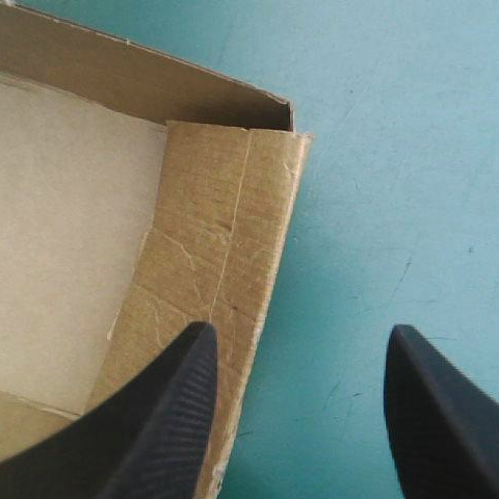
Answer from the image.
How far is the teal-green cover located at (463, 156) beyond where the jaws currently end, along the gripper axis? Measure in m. Something like 0.194 metres.
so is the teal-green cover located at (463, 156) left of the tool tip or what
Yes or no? no
